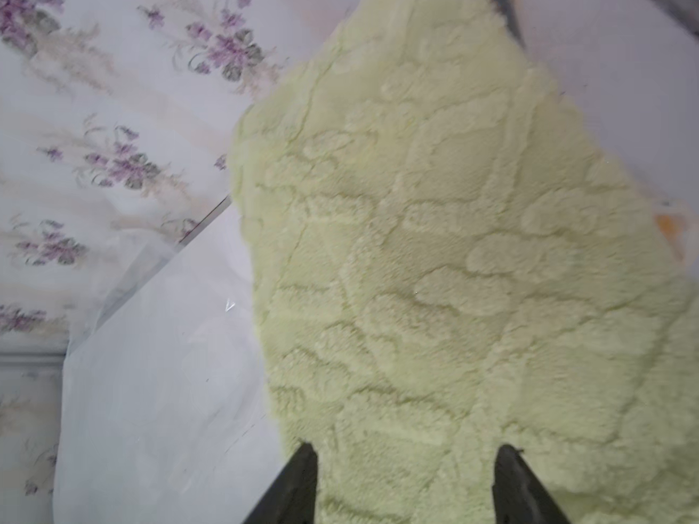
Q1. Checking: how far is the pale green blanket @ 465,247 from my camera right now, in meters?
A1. 0.197 meters

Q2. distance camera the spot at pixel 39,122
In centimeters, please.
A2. 49.6 centimeters

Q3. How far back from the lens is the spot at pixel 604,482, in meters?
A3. 0.131 meters

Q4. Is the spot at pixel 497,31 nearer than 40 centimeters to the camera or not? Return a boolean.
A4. true

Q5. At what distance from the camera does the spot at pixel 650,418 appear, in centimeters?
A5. 12.7 centimeters

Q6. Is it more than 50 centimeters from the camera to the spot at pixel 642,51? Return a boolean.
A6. false

